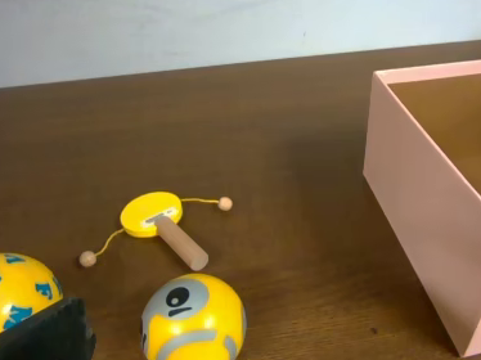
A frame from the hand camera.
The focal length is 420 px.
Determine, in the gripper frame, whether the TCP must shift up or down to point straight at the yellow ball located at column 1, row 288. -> down
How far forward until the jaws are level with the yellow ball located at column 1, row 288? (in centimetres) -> 10.1
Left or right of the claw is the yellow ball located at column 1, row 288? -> left
